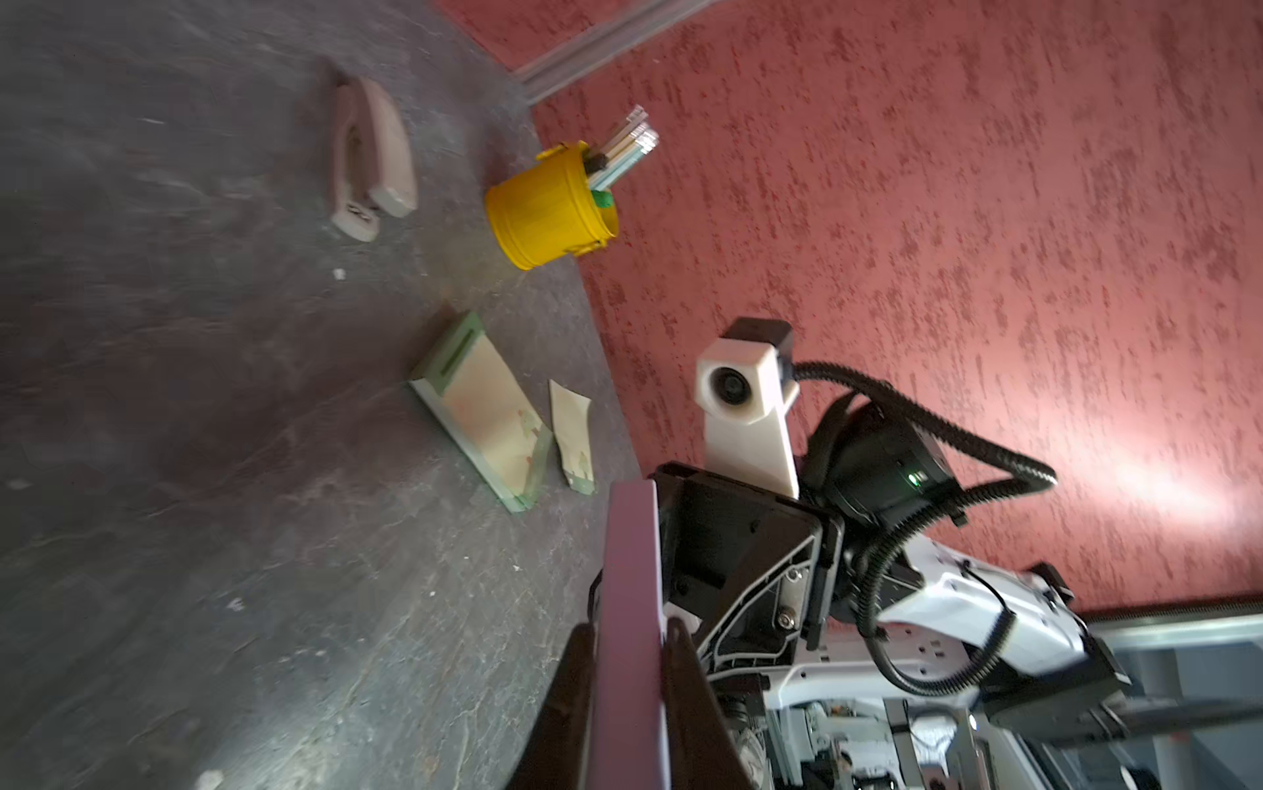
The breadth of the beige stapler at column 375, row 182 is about 0.051 m.
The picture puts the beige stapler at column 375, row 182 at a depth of 0.280 m.
